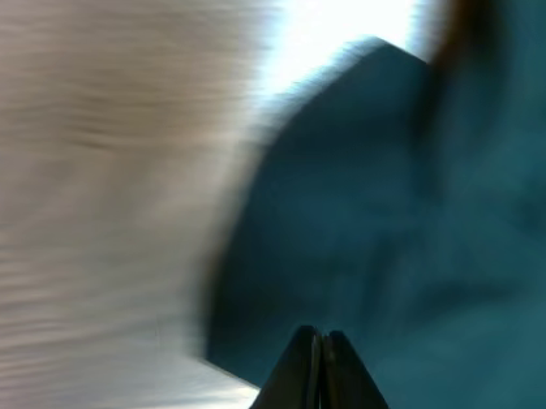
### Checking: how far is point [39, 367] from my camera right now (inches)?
8.0

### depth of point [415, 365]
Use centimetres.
21.1

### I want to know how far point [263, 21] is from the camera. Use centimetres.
16.1

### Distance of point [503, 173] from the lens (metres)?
0.182

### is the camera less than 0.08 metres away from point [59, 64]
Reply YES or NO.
NO

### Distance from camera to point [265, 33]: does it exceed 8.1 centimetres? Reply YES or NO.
YES

